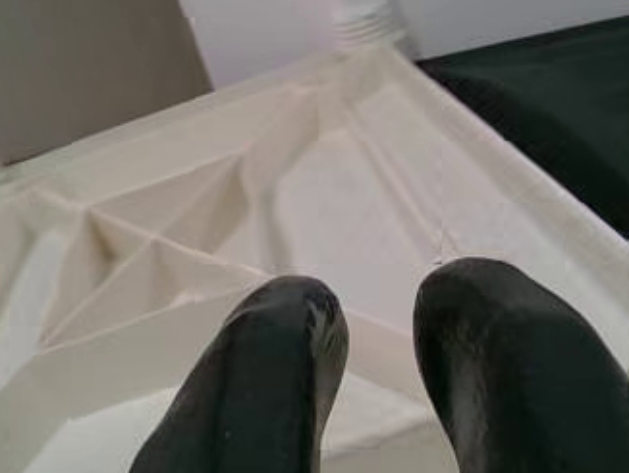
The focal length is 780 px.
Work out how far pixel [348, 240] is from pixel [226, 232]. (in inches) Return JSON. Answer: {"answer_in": 3.2}
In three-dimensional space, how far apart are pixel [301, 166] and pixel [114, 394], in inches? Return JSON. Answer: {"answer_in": 7.6}
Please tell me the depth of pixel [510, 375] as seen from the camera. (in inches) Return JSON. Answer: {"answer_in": 2.9}
